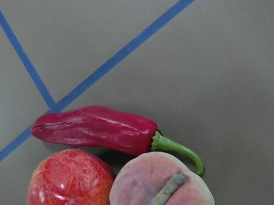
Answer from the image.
Depth to the chili at (x=95, y=129), please. Roughly is fine.
Answer: 10 in
Compare the depth of the spot at pixel (x=175, y=163) and the spot at pixel (x=20, y=25); which is closer to the camera?
Answer: the spot at pixel (x=175, y=163)
How far from the camera would you say the spot at pixel (x=91, y=165) is? Roughly is fine.
Answer: 9 in
Of the two, the spot at pixel (x=133, y=196) and the spot at pixel (x=203, y=52), which is closest to the camera?
Answer: the spot at pixel (x=133, y=196)
By how much does the camera's distance to the spot at pixel (x=225, y=40) exceed its distance to the spot at pixel (x=164, y=198)? Roughly is fine.
Answer: 2 in
Can you measure the chili at (x=95, y=129) to the spot at pixel (x=225, y=40)? Roughly is fine.
Answer: 6 in
How far apart, point to point, are the spot at pixel (x=91, y=165) and the spot at pixel (x=164, y=198)? Roughly is fine.
Answer: 3 in
